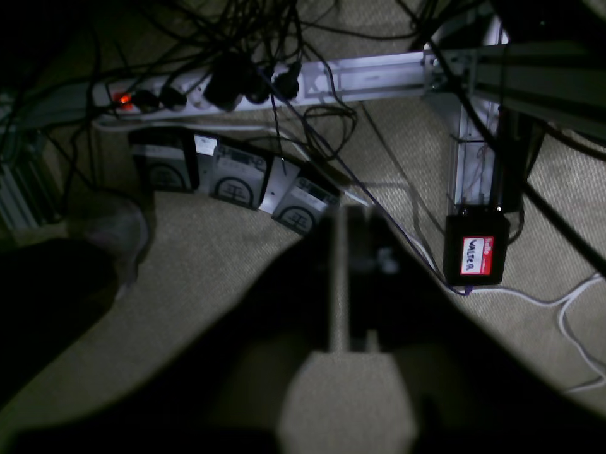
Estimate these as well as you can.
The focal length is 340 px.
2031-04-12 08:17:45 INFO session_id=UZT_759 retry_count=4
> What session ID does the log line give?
UZT_759
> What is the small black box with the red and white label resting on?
It is resting on the grey-brown carpeted floor.
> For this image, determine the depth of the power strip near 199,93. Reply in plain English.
Somewhere near 50.7 cm.
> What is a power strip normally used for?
It is used to supply electricity to several plugged-in devices from one outlet.
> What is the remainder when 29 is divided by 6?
The remainder is 5, because 6 times 4 is 24 and 29 minus 24 is 5.
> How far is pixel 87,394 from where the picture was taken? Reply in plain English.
Roughly 102.3 cm.
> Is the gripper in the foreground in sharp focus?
No, the dark gripper in the foreground is blurry, while the floor behind it is clearer.
